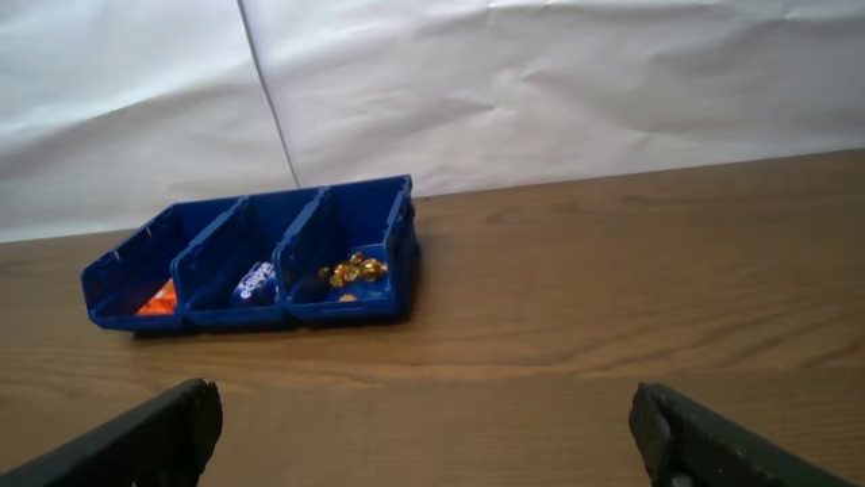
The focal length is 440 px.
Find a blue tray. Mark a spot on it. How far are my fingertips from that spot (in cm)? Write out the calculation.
Where the fingertips would meet: pixel (431, 384), depth ≈ 9.9 cm
Blue tray: pixel (299, 229), depth ≈ 40.8 cm
Forward = object depth - fingertip depth = 40.8 - 9.9 = 30.9 cm
Right of the fingertips ≈ -12.1 cm
Down from the fingertips ≈ -4.8 cm
Distance = √(forward² + right² + down²) = √(30.9² + (-12.1)² + (-4.8)²) = 33.5 cm
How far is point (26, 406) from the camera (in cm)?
38.1
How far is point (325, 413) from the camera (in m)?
0.321
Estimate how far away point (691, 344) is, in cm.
32.0
